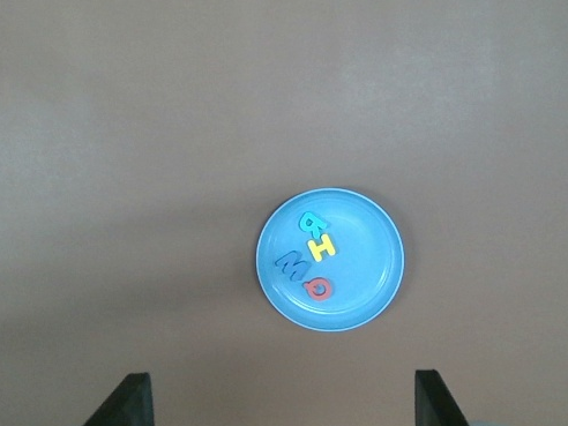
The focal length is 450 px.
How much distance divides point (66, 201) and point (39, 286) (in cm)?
13.6

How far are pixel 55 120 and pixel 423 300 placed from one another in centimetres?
56.3

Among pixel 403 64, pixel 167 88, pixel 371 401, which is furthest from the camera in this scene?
pixel 371 401

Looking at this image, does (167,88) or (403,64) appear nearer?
(403,64)

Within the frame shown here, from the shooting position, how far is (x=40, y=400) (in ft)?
2.289

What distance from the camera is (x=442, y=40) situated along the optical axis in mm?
558

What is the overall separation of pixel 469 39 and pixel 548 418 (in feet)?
1.792

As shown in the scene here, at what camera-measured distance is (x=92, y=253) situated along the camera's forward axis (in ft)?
2.141

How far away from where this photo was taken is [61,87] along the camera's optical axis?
2.032ft

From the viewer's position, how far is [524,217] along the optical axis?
22.87 inches

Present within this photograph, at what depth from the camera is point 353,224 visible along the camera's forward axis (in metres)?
0.602

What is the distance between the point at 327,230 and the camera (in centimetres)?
60.5

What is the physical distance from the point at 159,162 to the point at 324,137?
22.7cm

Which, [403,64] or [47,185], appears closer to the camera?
[403,64]

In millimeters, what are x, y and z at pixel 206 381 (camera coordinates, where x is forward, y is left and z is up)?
(665, 114, -249)

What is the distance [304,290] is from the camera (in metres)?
0.622

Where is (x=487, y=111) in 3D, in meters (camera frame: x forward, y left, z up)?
(0.565, -0.266, 0.133)

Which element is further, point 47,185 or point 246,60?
point 47,185

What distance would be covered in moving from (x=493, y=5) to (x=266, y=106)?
1.039ft

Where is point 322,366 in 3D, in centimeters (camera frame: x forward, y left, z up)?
(64.3, -5.6, -22.2)

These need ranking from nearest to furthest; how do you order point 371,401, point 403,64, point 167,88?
point 403,64, point 167,88, point 371,401

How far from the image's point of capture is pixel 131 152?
0.624 meters

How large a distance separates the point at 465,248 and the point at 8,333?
0.676 meters
